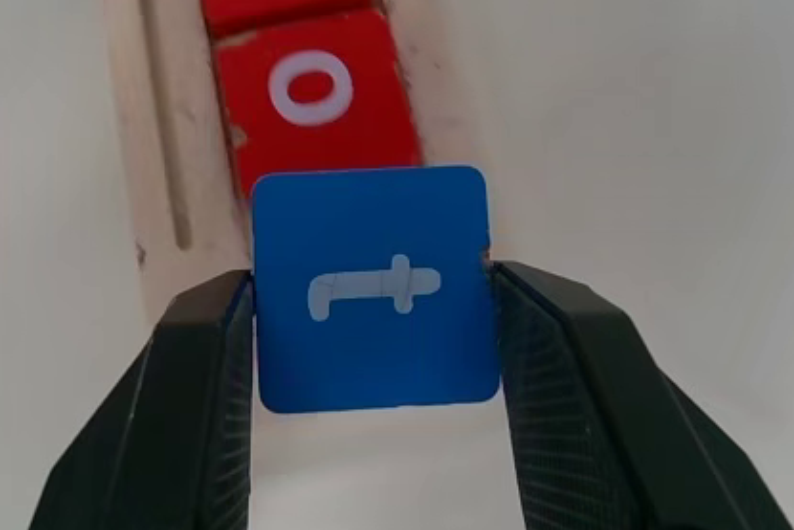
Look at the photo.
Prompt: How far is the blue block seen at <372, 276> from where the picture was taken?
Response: About 9.8 centimeters.

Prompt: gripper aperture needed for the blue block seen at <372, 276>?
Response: About 3.0 centimeters.

